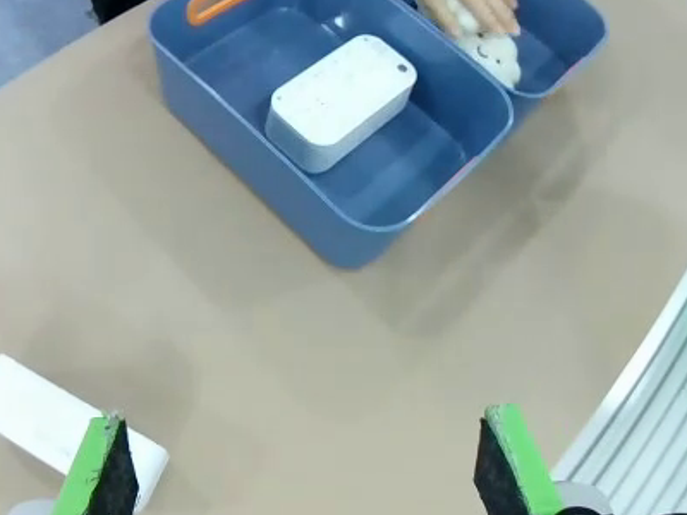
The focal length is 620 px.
Measured from the camera, the spot at pixel column 236, row 263 is 50.5 centimetres away.
The spot at pixel column 389, row 308 sits 51.8 centimetres from the camera.
The camera's distance to the spot at pixel column 622, row 297 comes out to 57.3 centimetres.
The spot at pixel column 236, row 263 and the spot at pixel column 502, row 304 sit about 23.5 centimetres from each other.
